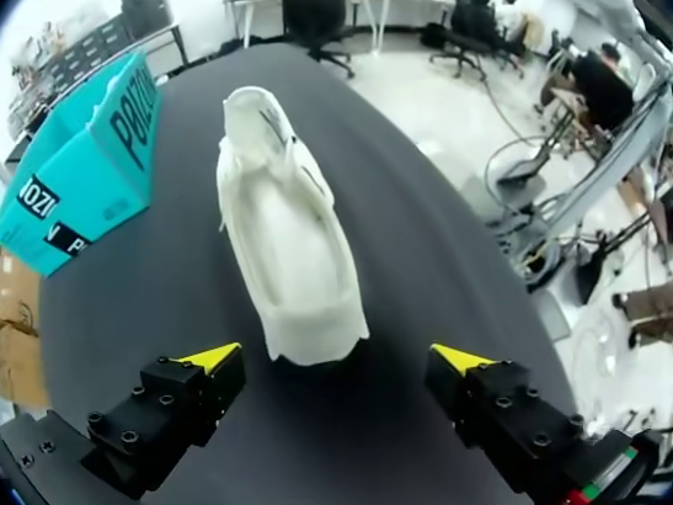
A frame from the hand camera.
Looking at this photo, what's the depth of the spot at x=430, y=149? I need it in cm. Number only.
144.3
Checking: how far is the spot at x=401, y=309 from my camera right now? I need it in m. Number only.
0.245
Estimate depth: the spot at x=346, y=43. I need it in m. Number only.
2.201
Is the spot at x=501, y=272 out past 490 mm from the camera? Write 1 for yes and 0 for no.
0
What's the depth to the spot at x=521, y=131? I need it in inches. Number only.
66.4
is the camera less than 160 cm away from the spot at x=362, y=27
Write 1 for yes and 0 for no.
0
